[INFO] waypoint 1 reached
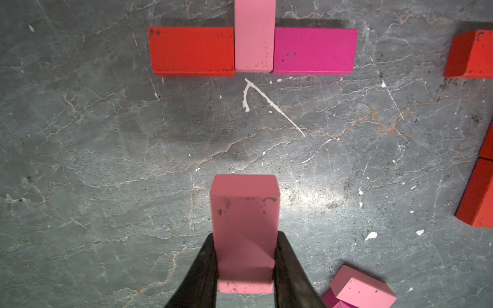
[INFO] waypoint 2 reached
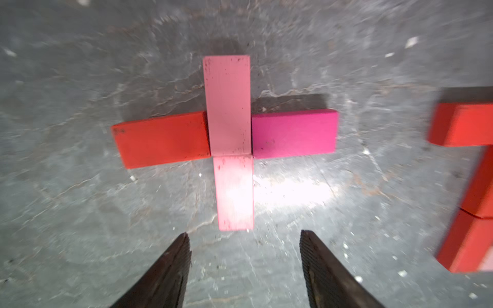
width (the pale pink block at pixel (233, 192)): 2.9 cm
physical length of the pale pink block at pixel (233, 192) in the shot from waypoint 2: 5.9 cm
